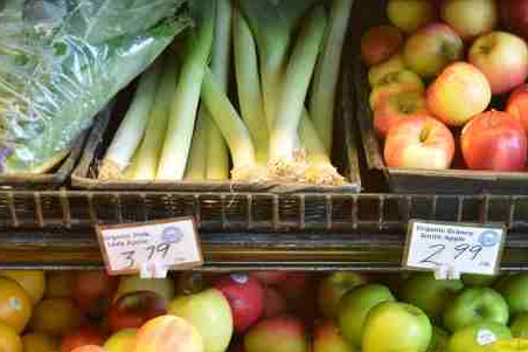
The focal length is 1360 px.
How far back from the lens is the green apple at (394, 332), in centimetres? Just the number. 140.6
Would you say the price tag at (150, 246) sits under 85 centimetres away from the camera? no
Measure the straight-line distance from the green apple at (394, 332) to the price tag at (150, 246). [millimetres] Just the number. 266
